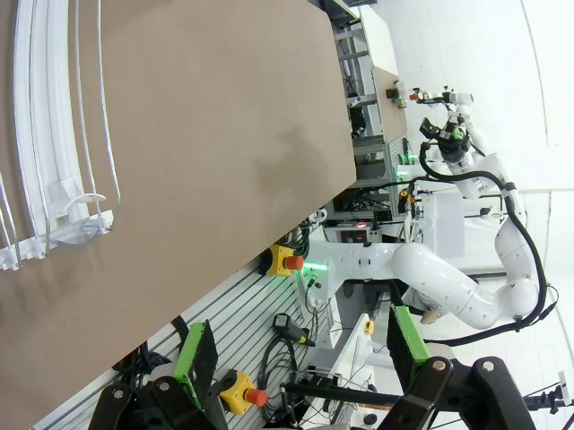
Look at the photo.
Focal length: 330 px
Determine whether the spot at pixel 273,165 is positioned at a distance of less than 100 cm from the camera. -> yes
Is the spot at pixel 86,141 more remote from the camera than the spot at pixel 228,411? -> no
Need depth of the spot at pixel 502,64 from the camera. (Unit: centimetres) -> 287.9 cm
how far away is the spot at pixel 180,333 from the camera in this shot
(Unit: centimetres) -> 58.1 cm
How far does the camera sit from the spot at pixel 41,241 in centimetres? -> 25.2 cm
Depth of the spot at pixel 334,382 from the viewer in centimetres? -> 92.9 cm
